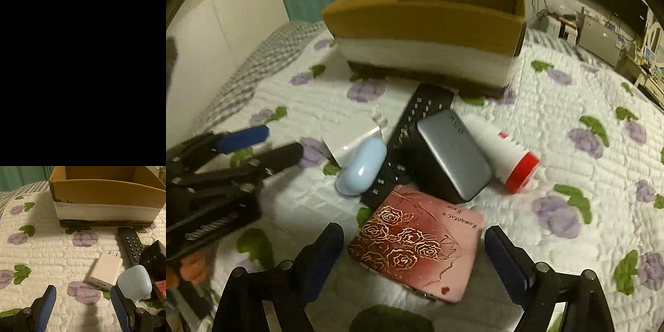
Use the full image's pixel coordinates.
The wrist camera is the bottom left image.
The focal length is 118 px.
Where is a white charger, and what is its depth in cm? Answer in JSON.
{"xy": [106, 270], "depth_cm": 17.0}
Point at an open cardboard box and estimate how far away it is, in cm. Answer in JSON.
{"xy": [106, 190], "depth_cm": 15.5}
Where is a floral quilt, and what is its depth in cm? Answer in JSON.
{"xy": [30, 270], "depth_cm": 17.7}
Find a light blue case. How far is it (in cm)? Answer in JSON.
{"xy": [135, 282], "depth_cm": 14.5}
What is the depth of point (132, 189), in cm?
15.0
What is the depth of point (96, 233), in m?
0.233
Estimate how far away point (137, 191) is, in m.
0.152
